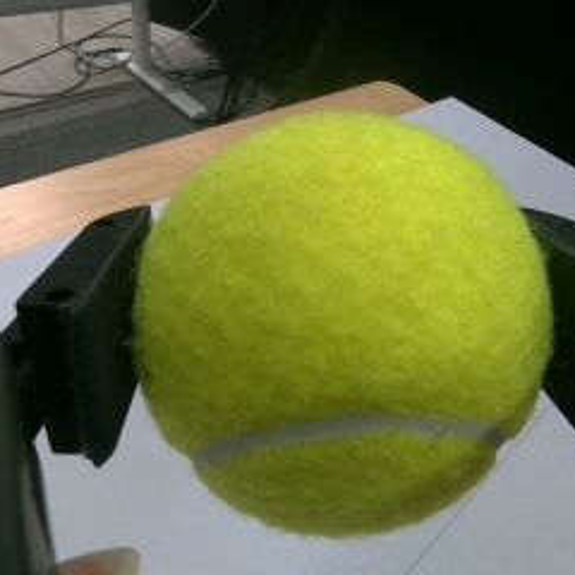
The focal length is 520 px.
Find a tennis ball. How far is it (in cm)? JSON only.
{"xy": [346, 319], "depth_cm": 5.2}
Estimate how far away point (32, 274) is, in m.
0.339
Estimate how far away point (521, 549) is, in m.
0.264
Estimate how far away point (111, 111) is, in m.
1.836
